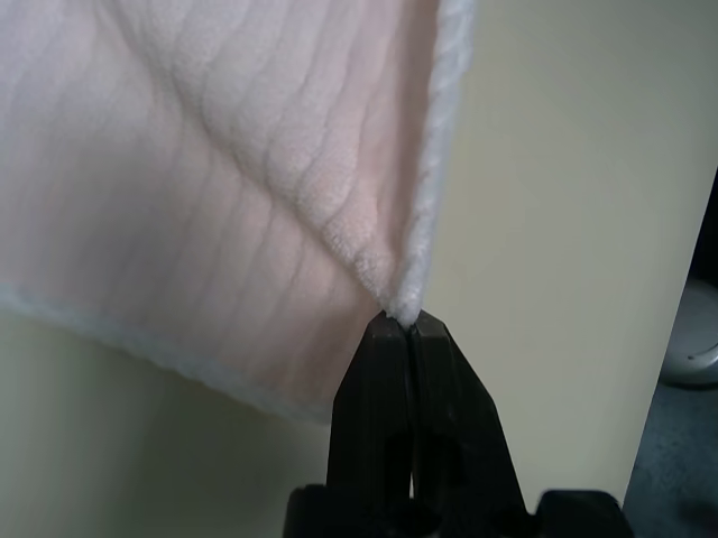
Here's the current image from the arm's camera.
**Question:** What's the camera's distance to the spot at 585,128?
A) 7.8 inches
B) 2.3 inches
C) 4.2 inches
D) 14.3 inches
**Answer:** A)

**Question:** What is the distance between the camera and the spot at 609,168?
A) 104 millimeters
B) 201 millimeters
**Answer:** B)

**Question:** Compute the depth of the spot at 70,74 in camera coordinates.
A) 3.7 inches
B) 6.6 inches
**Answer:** B)

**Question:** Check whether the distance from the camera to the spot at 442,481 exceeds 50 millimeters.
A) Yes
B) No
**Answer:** A)

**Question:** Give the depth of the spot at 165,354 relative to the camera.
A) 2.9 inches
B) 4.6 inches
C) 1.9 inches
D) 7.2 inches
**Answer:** D)

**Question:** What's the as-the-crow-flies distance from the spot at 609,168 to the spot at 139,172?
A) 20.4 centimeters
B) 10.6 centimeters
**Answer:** A)

